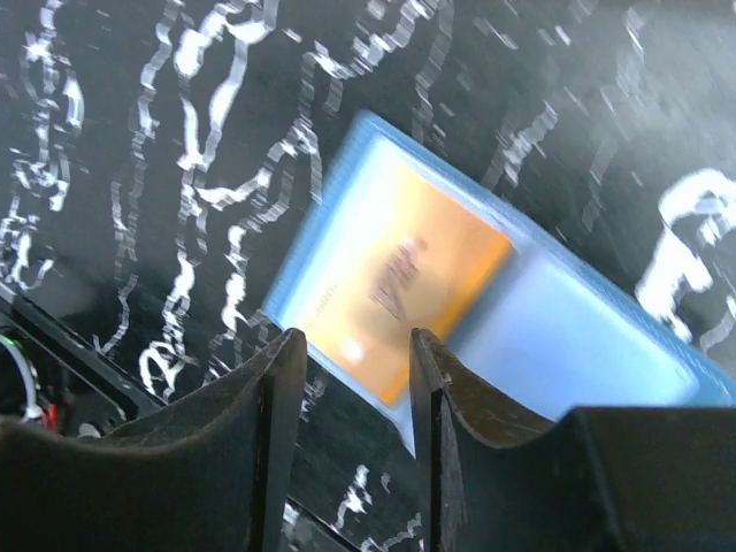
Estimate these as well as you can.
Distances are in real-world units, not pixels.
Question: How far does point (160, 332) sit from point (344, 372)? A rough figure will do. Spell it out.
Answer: Thirteen centimetres.

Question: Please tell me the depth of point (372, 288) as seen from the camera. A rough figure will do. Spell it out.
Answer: Twenty centimetres.

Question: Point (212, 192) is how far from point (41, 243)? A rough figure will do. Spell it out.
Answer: Fifteen centimetres.

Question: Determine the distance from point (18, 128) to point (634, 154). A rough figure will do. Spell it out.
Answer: Thirty-three centimetres.

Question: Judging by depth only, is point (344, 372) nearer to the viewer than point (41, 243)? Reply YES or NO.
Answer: YES.

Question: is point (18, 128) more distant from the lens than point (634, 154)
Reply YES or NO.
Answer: YES.

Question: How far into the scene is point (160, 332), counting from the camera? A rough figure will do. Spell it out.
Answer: Twenty-eight centimetres.

